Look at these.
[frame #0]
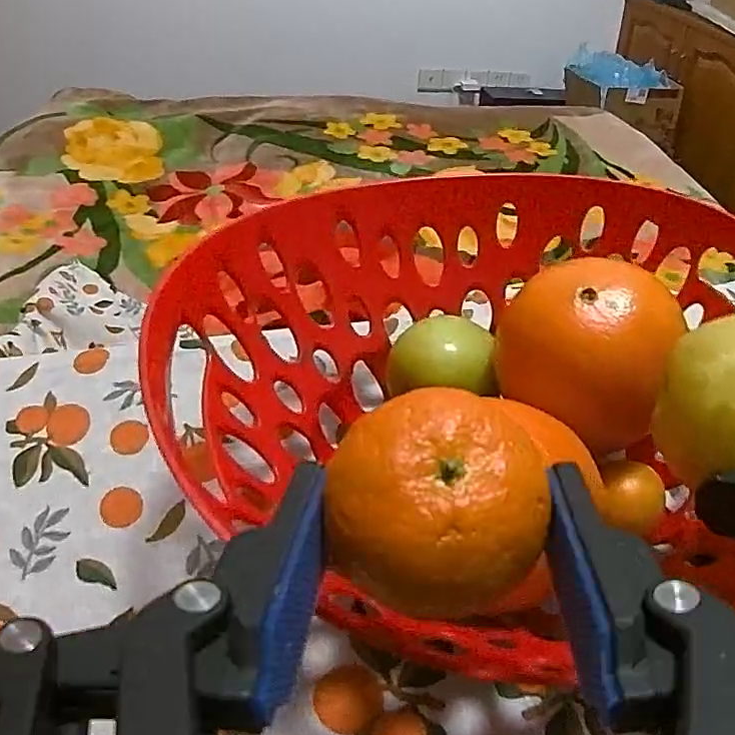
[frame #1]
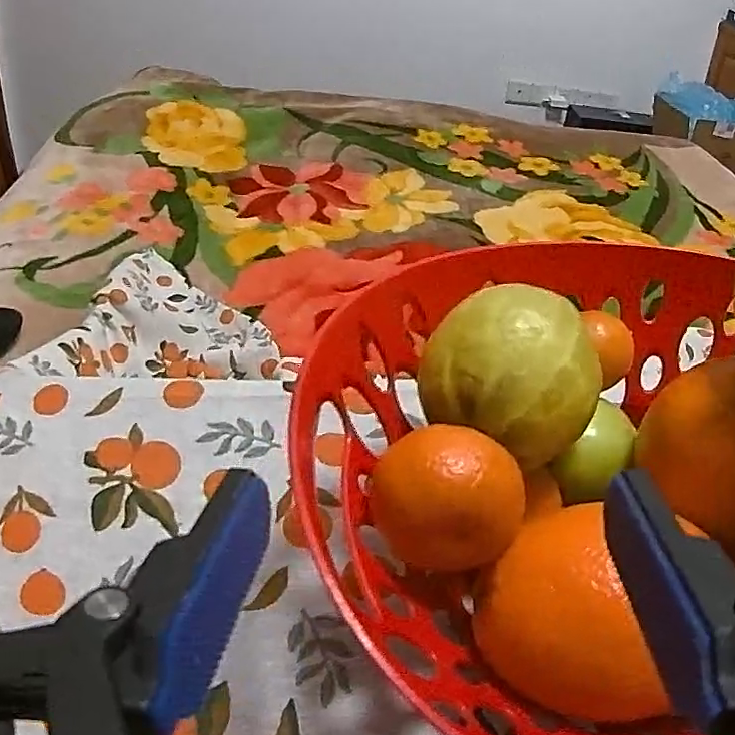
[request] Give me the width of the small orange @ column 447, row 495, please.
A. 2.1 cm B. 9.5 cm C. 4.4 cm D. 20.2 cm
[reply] C. 4.4 cm
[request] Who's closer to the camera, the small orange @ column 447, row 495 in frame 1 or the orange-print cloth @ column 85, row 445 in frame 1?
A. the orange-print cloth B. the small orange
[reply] B. the small orange
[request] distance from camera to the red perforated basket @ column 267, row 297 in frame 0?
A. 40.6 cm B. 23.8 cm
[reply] B. 23.8 cm
